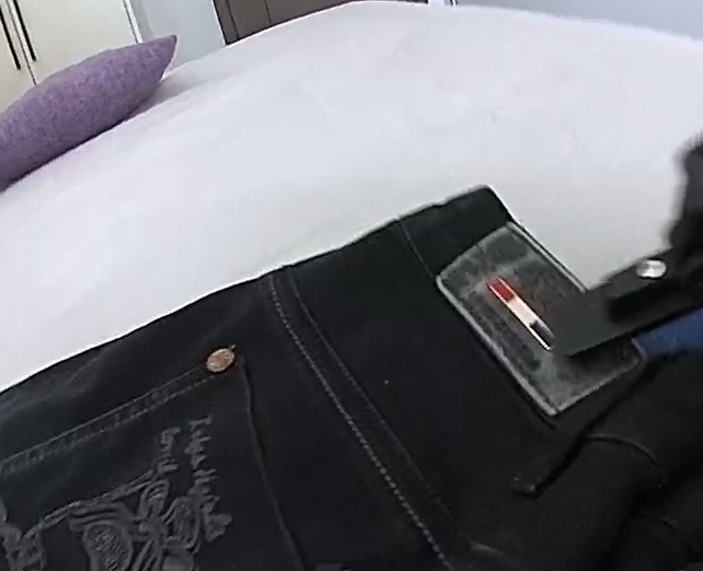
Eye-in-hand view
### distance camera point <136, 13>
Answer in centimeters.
About 231.0 centimeters

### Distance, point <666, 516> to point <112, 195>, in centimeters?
About 63.3 centimeters

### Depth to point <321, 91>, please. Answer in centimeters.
About 73.5 centimeters

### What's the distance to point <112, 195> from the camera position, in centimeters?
About 66.8 centimeters

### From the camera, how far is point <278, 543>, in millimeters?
About 182 millimeters

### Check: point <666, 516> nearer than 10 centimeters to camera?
No

